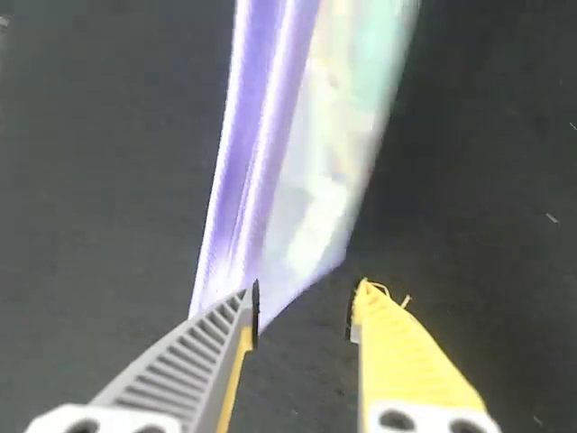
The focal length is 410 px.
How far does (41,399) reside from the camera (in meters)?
0.356

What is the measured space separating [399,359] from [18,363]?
1.257ft

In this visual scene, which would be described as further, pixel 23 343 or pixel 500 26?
pixel 23 343

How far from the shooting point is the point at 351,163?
233 mm

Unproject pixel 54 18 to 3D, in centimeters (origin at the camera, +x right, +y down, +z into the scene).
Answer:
(-17.8, -15.4, 32.5)

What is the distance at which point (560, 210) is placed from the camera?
23.1 centimetres

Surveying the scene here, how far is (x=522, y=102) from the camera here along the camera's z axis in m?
0.233

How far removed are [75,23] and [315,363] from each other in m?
0.312

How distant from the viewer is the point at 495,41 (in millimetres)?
235

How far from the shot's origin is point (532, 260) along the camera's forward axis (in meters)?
0.237

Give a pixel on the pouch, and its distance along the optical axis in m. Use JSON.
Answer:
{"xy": [306, 153], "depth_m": 0.236}

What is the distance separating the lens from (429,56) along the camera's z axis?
24.4 centimetres

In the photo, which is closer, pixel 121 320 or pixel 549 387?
pixel 549 387

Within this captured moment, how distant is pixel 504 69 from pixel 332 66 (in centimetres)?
10.0

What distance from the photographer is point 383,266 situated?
26.1 centimetres

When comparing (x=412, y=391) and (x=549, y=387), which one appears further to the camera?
(x=549, y=387)

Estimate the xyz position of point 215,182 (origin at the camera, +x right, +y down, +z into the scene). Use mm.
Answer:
(-45, -22, 294)

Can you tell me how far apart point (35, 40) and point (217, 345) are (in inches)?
13.38
